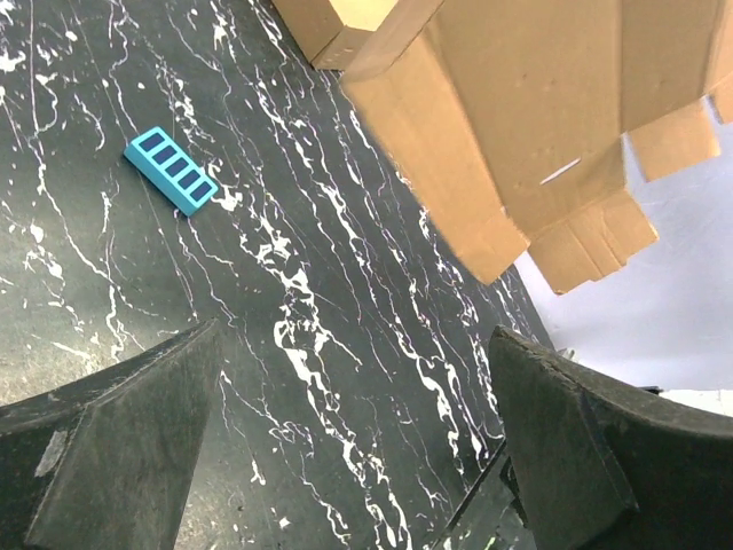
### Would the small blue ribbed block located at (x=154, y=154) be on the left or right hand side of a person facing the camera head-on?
right

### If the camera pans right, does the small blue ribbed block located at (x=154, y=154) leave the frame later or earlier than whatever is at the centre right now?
earlier

